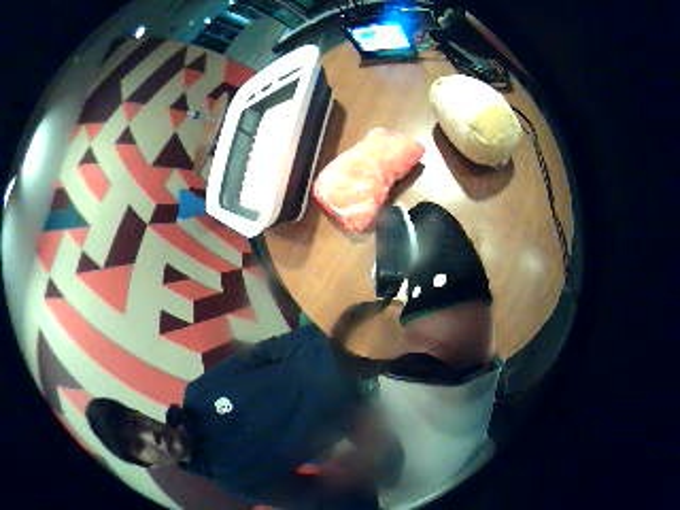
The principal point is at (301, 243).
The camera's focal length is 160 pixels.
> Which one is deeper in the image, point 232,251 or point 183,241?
Point 232,251.
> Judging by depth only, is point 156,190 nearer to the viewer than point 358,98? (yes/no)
No.
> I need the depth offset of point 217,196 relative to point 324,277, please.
0.10 m.
